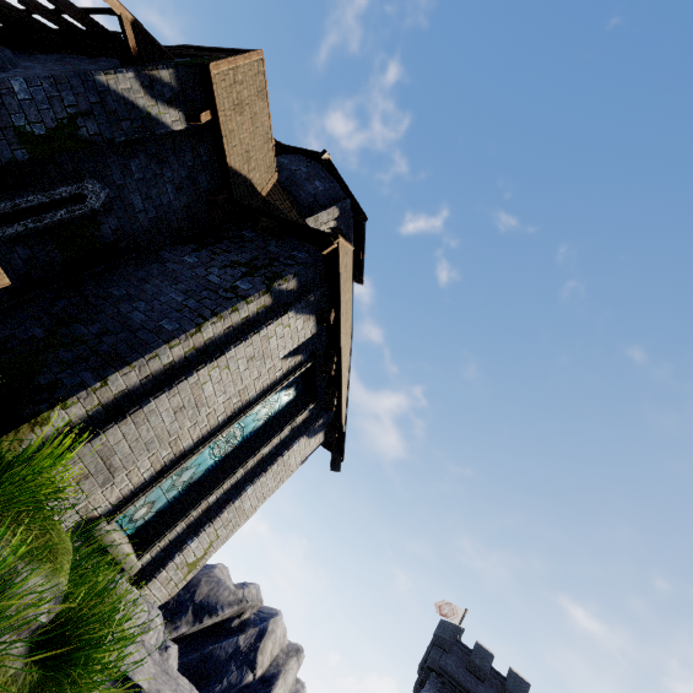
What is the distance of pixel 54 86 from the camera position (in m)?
5.81

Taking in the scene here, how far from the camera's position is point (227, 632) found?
9.49 metres

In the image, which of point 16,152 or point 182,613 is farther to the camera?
point 182,613

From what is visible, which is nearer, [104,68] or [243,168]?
[104,68]

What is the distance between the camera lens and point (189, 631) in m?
8.69

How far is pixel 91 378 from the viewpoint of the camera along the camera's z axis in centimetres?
528

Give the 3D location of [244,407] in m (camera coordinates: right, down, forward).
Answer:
(-2.07, 1.23, 7.93)

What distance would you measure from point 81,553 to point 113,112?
6598 mm

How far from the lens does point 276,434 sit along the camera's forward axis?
9.16 metres

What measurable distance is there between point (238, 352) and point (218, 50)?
28.8ft

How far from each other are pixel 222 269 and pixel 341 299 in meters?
2.67

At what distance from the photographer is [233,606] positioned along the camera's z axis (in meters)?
9.41

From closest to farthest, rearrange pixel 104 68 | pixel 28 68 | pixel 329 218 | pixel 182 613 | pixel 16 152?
1. pixel 16 152
2. pixel 104 68
3. pixel 28 68
4. pixel 182 613
5. pixel 329 218

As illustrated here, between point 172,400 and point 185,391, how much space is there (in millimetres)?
238

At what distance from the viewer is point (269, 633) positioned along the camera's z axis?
10.1 metres

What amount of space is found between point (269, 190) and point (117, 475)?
8377 mm

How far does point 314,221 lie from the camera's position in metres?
12.9

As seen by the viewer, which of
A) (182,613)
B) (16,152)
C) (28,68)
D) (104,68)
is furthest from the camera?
(182,613)

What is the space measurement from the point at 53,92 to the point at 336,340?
6.27m

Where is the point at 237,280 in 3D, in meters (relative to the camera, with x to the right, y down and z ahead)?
(-2.01, -1.22, 7.20)

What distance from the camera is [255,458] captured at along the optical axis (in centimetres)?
901

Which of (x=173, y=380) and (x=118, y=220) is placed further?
(x=118, y=220)

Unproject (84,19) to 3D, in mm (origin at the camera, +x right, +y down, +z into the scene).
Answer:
(-4567, -5685, 6802)
